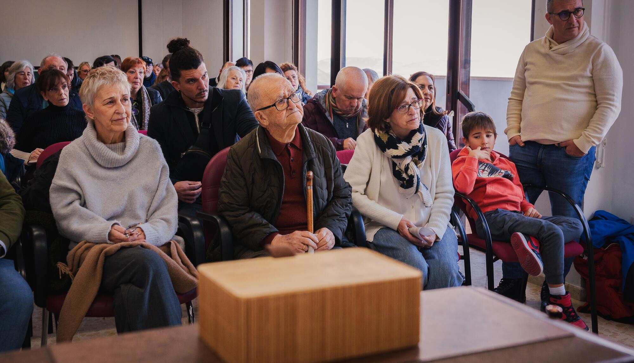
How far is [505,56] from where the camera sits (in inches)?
169

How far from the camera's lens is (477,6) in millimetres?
4430

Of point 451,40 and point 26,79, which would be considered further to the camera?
point 26,79

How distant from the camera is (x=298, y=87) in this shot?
15.2 feet

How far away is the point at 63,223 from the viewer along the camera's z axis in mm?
1989

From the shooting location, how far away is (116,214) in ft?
6.94

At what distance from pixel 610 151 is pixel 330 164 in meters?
1.90

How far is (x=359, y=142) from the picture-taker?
2.58 metres

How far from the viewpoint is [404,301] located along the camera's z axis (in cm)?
84

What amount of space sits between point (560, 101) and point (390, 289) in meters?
2.47

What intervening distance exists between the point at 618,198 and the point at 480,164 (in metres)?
1.03

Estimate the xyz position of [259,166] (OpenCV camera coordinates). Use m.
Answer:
(-0.23, -0.06, 2.23)

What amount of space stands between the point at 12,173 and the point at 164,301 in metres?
1.93

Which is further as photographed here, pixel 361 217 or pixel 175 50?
pixel 175 50

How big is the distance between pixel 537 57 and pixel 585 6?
412mm

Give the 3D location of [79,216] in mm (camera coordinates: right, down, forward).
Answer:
(-864, 128, 2002)

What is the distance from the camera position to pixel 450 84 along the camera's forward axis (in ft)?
15.2

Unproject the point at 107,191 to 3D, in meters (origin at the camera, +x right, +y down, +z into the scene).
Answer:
(-0.81, 0.04, 2.12)

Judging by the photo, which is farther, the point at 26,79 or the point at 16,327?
the point at 26,79

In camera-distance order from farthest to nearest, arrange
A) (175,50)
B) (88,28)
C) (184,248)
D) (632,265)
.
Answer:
(88,28), (175,50), (632,265), (184,248)

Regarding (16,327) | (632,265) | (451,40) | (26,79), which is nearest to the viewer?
(16,327)

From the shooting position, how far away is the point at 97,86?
2.20m

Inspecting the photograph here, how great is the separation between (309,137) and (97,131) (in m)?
0.87
